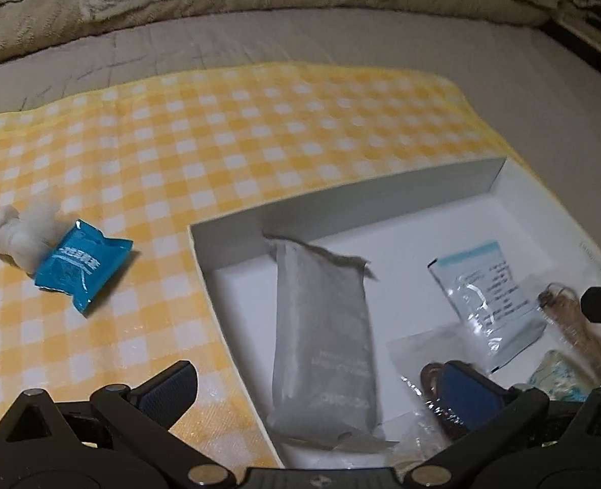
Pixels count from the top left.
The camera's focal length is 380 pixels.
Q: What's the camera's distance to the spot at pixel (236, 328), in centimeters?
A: The camera is 23.9 cm from the spot at pixel (236, 328).
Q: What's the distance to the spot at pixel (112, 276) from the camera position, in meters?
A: I'd estimate 0.255 m.
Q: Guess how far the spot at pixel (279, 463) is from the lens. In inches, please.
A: I'd estimate 5.6 in.
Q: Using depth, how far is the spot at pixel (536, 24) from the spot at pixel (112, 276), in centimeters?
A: Around 147.2 cm.
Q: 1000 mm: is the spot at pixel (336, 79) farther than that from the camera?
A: no
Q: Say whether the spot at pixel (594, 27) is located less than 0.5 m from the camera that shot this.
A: no
